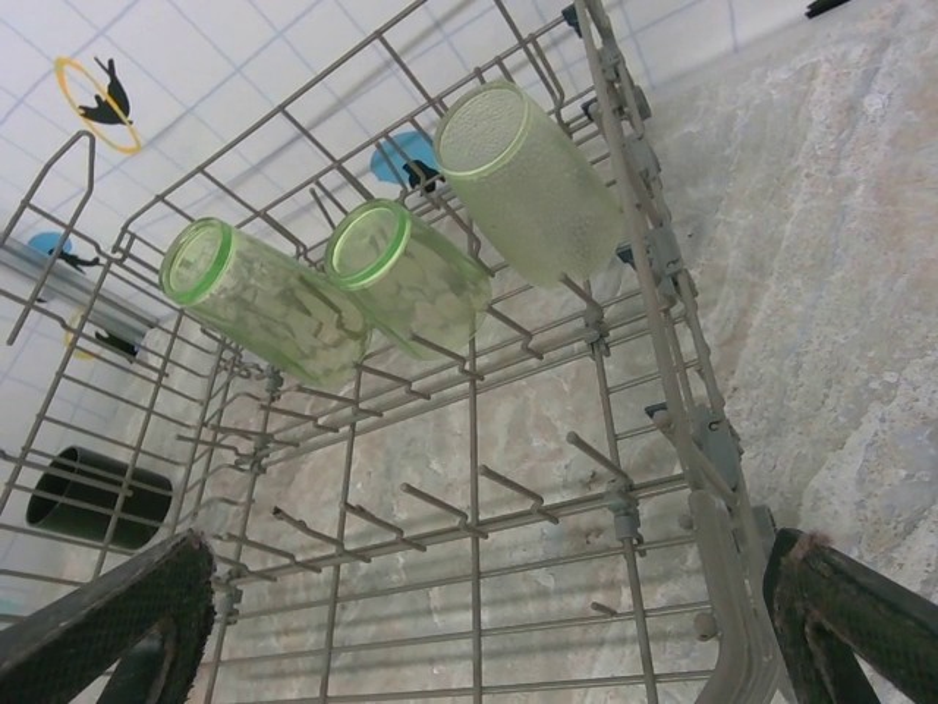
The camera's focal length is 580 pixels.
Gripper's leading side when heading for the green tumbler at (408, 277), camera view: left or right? left
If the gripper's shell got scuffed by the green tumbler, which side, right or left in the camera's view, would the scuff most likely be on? left
